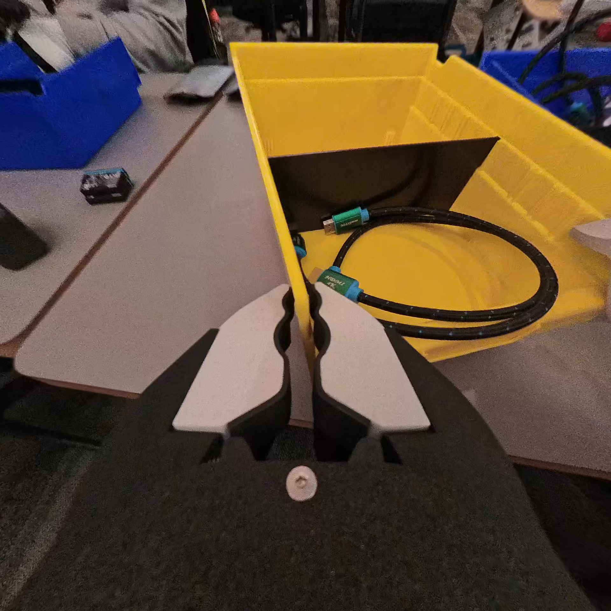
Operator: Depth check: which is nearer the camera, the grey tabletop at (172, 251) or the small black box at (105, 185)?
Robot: grey tabletop
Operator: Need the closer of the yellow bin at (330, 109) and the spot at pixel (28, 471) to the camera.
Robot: yellow bin at (330, 109)
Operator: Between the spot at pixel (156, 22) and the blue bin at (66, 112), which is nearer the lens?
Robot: blue bin at (66, 112)
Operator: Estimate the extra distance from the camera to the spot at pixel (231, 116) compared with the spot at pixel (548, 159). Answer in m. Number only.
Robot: 0.296
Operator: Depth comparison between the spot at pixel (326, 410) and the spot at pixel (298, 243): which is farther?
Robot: spot at pixel (298, 243)
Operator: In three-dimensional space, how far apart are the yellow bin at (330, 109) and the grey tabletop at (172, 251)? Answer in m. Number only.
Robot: 0.238
